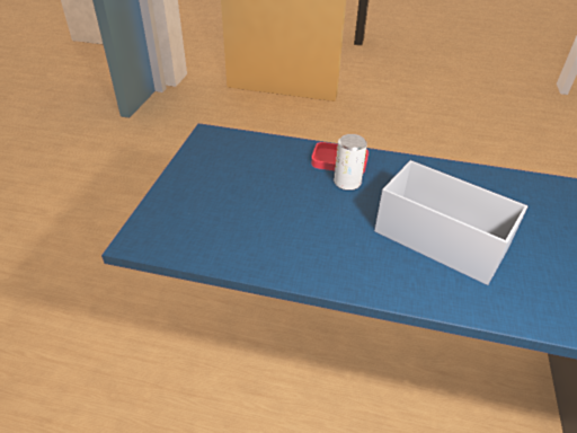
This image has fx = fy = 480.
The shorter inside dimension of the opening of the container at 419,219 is 122 mm.
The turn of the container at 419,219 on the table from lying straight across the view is 36 deg.
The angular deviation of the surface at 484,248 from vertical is 0 deg.
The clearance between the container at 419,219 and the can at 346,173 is 106 mm.
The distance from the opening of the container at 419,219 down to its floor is 113 mm.
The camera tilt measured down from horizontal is 42 deg.
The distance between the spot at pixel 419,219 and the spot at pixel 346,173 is 235 mm.
